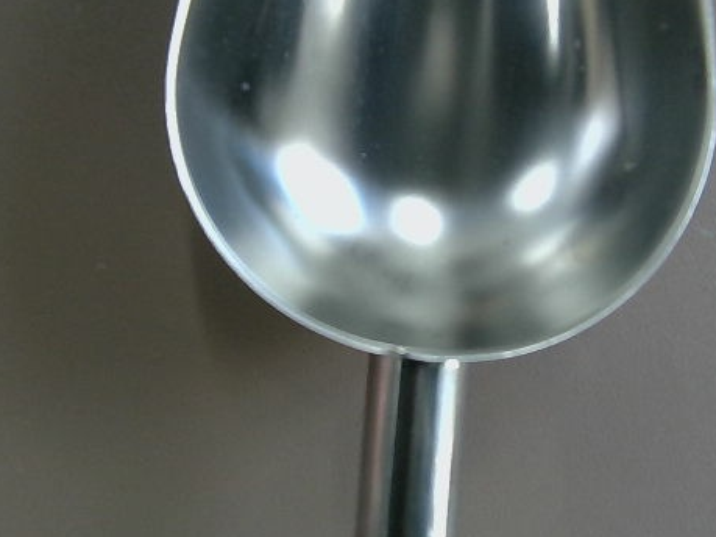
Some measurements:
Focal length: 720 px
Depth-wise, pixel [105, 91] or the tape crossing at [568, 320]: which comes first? Tape crossing not found.
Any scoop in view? Yes.
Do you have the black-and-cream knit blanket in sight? No.
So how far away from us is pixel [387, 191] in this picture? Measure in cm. Roughly 13.1 centimeters.
